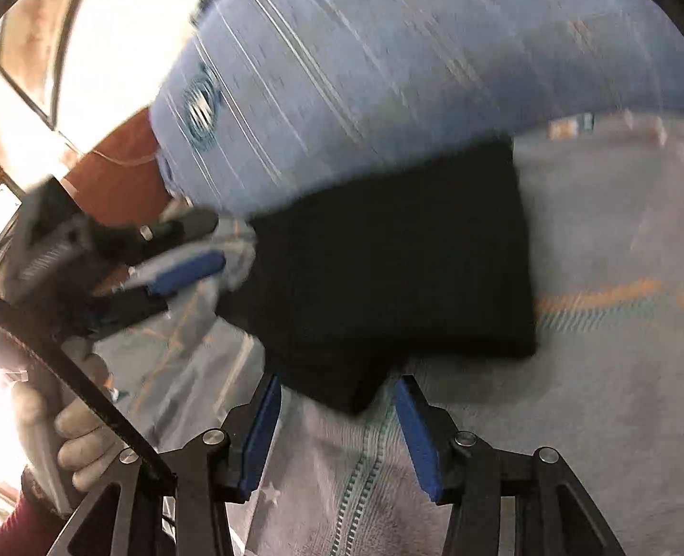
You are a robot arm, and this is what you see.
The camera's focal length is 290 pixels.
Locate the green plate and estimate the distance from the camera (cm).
no green plate visible
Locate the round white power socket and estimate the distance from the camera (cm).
round white power socket not visible
